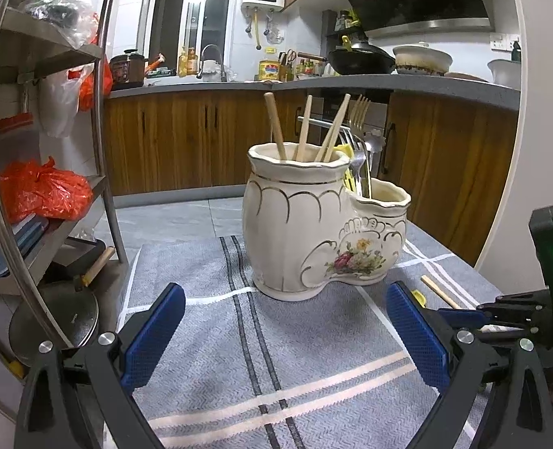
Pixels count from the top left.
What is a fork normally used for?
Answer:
It is used for picking up and eating food.
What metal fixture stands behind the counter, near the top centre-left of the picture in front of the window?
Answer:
Faucet
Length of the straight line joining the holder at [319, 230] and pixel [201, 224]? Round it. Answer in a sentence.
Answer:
I'd say 129 cm.
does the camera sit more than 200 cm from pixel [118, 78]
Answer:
No
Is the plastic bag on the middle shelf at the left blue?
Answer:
No, that plastic bag is red.
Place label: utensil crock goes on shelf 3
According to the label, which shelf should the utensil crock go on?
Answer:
Shelf 3
